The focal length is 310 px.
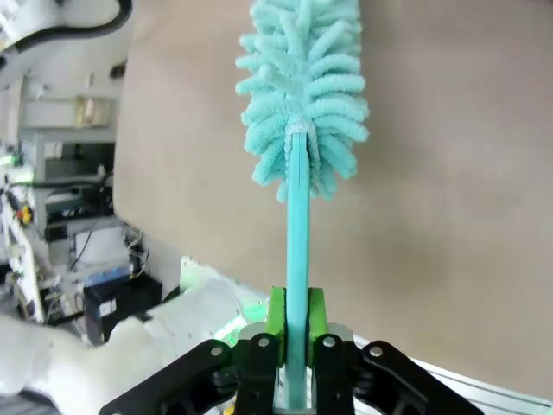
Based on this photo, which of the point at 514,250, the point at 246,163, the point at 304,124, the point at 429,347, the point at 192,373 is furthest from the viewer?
the point at 246,163

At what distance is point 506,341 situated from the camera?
0.234 m

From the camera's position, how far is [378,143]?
0.294m

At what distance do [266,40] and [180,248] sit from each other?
1.491 ft

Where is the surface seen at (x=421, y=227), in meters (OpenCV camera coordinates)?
(0.147, 0.012, 0.281)

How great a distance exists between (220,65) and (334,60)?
32.6 centimetres

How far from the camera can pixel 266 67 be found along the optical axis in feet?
0.417

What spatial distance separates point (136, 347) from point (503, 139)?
568mm

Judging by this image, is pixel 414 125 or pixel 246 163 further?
pixel 246 163

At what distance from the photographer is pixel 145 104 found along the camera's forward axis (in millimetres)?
528

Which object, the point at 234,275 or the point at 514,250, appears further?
the point at 234,275

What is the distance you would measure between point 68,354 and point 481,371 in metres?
0.549

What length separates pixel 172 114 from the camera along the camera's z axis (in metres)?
0.483

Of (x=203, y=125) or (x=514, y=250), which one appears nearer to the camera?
(x=514, y=250)

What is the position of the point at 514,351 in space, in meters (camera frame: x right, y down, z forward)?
(0.250, 0.138, 0.228)

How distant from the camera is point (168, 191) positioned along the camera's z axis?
0.527 meters

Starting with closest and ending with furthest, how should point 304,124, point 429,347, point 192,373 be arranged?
point 192,373, point 304,124, point 429,347

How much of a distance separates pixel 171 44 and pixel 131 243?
1.854 metres

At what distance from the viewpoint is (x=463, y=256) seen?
0.258m

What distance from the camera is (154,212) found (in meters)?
0.567

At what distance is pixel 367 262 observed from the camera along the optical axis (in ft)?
1.062

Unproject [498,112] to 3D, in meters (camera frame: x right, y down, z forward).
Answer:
(0.201, -0.090, 0.214)

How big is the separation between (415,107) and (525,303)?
0.716 feet
